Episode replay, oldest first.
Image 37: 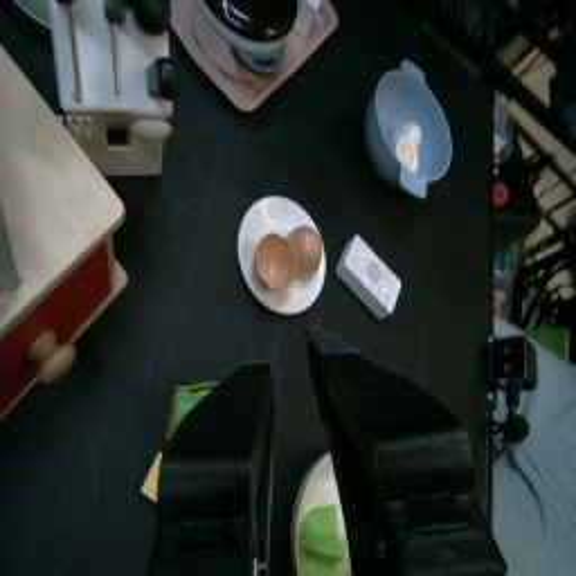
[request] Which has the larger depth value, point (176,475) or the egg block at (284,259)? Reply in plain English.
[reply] Probably the egg block at (284,259).
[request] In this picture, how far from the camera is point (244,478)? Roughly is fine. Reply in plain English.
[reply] Close to 7 cm.
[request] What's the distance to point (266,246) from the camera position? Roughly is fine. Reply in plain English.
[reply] Point (266,246) sits about 39 cm away.
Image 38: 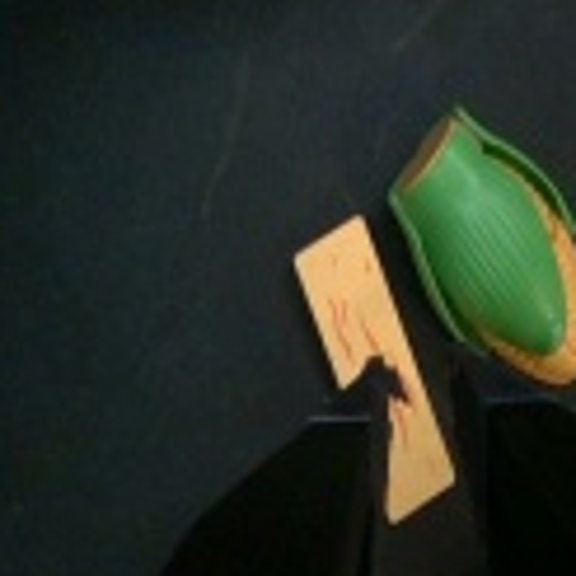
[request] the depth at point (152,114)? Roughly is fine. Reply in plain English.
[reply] Depth: 27 cm.
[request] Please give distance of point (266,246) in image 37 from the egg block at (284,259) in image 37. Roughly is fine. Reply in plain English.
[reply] It's about 2 cm.
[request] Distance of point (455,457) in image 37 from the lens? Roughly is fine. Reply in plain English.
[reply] 7 cm or so.
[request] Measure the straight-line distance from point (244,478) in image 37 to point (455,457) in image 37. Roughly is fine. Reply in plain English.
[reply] They're about 4 cm apart.
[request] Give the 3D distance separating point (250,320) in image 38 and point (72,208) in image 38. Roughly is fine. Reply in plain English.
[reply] They're about 7 cm apart.
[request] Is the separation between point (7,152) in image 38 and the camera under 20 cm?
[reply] No.
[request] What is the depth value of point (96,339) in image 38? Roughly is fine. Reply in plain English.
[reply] 28 cm from the camera.
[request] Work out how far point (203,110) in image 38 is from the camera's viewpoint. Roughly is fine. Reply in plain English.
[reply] The camera is 28 cm from point (203,110) in image 38.
